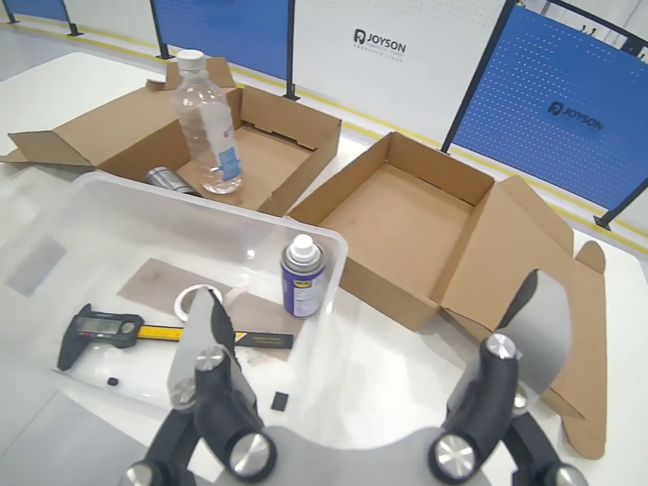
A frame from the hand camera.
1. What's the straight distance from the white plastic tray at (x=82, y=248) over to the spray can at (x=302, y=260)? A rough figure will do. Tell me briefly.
About 11 inches, straight-line.
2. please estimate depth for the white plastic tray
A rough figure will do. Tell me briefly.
11 inches, roughly.
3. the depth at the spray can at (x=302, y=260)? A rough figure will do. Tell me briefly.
Approximately 10 inches.
